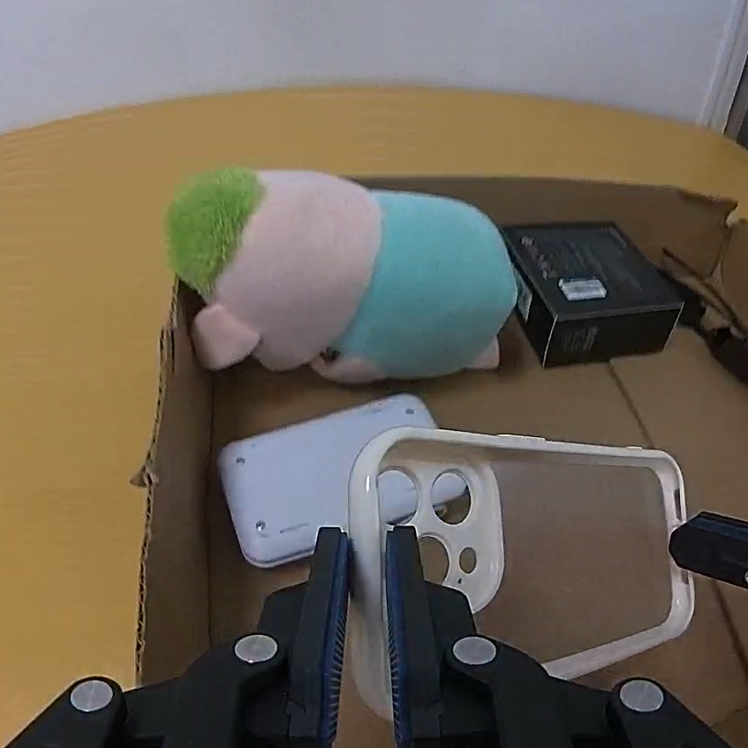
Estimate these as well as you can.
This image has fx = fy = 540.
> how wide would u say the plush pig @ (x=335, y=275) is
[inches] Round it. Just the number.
4
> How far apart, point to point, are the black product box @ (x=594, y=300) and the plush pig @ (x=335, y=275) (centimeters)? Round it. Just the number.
17
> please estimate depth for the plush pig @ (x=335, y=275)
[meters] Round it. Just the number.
0.24
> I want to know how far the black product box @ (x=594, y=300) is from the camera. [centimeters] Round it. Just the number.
31
